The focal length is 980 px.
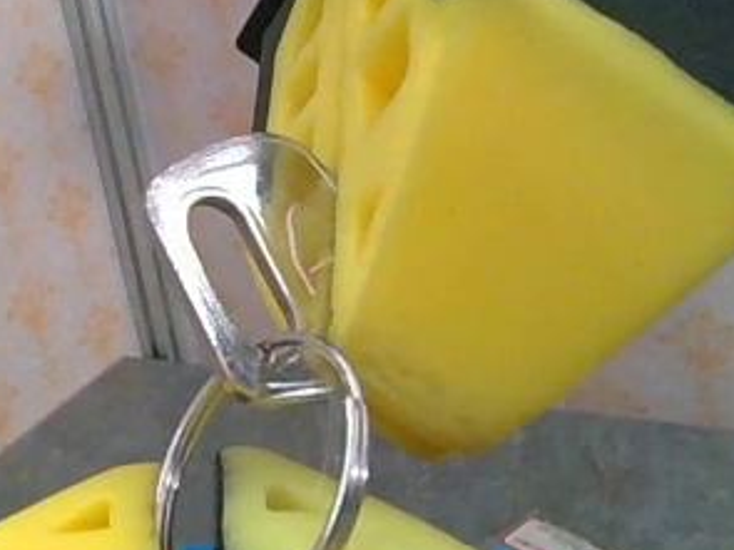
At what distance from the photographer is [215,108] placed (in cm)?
84.5

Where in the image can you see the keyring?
[287,466]

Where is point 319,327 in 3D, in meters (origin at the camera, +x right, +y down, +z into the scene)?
(-0.004, 0.004, 0.086)

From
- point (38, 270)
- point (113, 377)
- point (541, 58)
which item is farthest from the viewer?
point (113, 377)

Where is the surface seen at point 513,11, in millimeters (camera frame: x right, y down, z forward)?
(12, -21, 80)

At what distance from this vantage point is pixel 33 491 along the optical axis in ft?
2.409

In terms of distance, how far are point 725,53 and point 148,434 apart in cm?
75.0

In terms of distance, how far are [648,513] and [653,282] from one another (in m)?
0.595

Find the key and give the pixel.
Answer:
[245, 242]

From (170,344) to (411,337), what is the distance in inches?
35.30

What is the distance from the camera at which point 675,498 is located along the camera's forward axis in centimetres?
65.4

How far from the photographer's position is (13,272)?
0.798 m

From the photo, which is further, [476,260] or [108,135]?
[108,135]

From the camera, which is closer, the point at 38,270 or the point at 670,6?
the point at 670,6

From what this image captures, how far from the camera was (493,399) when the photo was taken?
83 mm

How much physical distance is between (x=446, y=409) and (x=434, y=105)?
25 mm

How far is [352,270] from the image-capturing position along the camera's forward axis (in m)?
0.084

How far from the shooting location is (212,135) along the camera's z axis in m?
0.858

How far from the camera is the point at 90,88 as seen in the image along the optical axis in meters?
0.854
